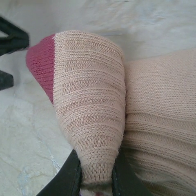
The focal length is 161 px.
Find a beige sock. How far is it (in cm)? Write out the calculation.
Pixel: (91, 94)
Endpoints: (61, 32), (118, 149)
Span in pixels = sqrt((118 - 61)**2 + (149 - 32)**2) = 130 px
Actual span ~ 7.0 cm
Depth = focal length * actual span / span in pixels = 161 * 7.0 / 130 = 8.7 cm
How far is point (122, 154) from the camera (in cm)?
7.8
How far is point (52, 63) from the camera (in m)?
0.088
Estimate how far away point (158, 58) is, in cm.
10.6
